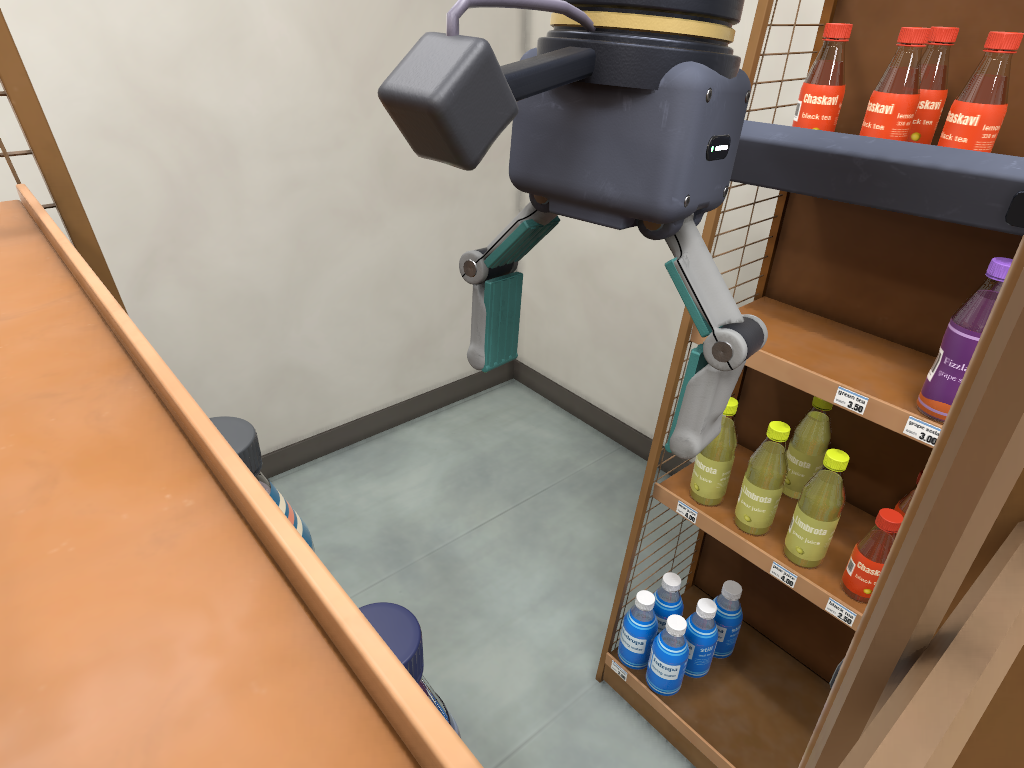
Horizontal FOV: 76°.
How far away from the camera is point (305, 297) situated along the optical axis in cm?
196.6

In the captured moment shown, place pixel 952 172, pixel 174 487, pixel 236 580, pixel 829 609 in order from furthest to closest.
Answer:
pixel 829 609
pixel 952 172
pixel 174 487
pixel 236 580

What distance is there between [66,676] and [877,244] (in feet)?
3.939

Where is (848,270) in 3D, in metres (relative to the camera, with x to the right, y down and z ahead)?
(0.581, -0.196, 1.122)

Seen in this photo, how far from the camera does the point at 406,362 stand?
2330 mm

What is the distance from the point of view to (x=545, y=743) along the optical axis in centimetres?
140.5

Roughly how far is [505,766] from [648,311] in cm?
132.6

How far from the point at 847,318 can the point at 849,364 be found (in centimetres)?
16.0

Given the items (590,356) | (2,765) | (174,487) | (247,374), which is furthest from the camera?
(590,356)

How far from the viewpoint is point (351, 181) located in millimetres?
1909

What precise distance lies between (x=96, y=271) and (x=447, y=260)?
1.792m

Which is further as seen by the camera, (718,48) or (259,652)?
(718,48)

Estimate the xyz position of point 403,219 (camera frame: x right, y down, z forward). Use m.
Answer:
(-0.347, -0.526, 2.078)

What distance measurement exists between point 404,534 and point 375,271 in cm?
83.3

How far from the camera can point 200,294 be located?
175.8cm

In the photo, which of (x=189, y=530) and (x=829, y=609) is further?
(x=829, y=609)

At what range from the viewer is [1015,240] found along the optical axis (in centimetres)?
92.9

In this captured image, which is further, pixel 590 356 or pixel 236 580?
pixel 590 356

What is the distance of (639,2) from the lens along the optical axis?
0.632 ft

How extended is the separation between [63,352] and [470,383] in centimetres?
230.5

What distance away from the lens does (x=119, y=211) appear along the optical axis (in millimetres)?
1554

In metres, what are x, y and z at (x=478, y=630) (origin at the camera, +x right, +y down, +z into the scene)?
(-0.085, 0.626, 1.649)

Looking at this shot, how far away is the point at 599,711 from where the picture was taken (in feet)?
4.828
